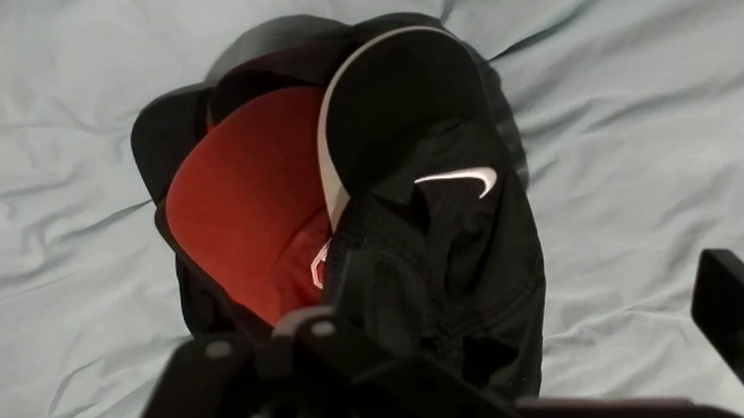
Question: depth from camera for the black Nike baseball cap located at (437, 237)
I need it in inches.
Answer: I'd estimate 13.3 in.

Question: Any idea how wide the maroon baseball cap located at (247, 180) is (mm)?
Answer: Roughly 94 mm.

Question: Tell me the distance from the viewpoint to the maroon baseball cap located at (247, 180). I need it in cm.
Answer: About 32.3 cm.

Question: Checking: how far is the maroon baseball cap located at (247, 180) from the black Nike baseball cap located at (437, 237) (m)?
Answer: Roughly 0.110 m in a straight line.

